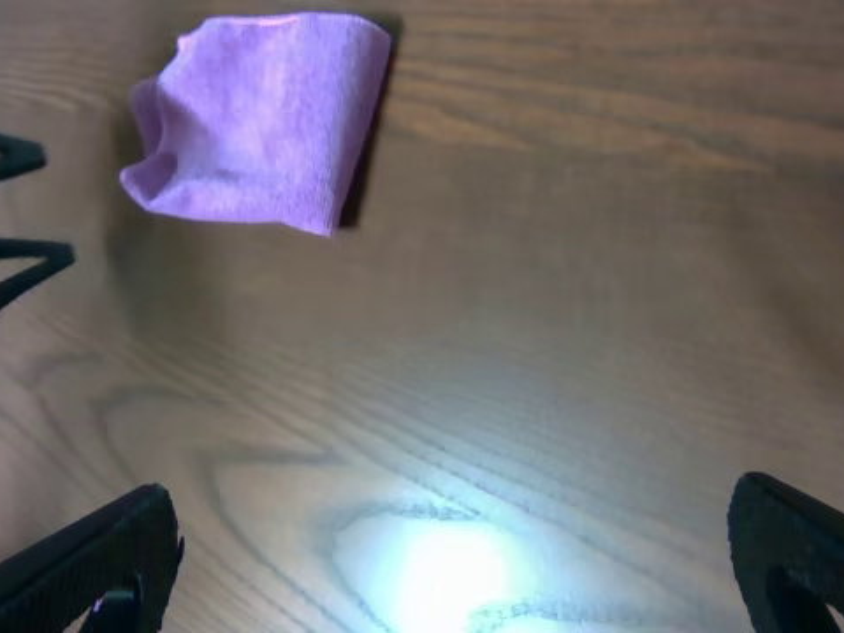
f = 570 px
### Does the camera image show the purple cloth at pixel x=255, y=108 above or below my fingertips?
Above

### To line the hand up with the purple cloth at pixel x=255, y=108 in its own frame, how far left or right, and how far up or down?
Left: 11.1cm, up: 4.2cm

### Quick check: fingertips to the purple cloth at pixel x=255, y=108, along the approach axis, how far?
28.6cm

